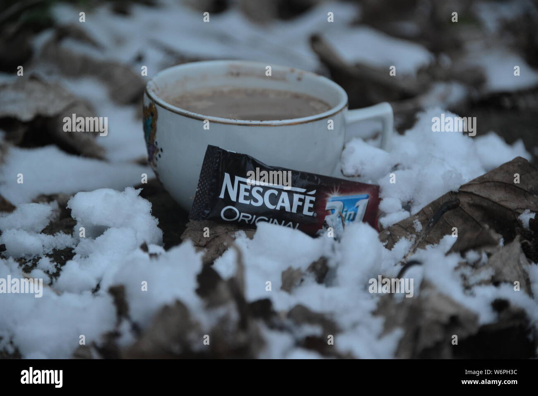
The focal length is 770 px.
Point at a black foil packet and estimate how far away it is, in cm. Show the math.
Location: (281, 198)
Edge pixels: (198, 184), (376, 210)
Span in pixels = sqrt((376 - 198)**2 + (210 - 184)**2) = 180 px
Actual span ~ 8.6 cm
Depth = focal length * actual span / span in pixels = 770 * 8.6 / 180 = 36.8 cm
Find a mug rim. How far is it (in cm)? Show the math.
Location: (248, 123)
Edge pixels: (145, 92), (347, 103)
Span in pixels = sqrt((347 - 145)**2 + (103 - 92)**2) = 202 px
Actual span ~ 10.1 cm
Depth = focal length * actual span / span in pixels = 770 * 10.1 / 202 = 38.5 cm
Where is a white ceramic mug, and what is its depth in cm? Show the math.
Location: (244, 135)
Edge pixels: (145, 127), (390, 118)
Span in pixels = sqrt((390 - 145)**2 + (127 - 118)**2) = 245 px
Actual span ~ 12.5 cm
Depth = focal length * actual span / span in pixels = 770 * 12.5 / 245 = 39.3 cm
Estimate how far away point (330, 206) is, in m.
0.377
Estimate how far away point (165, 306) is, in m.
0.290
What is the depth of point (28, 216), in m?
0.384
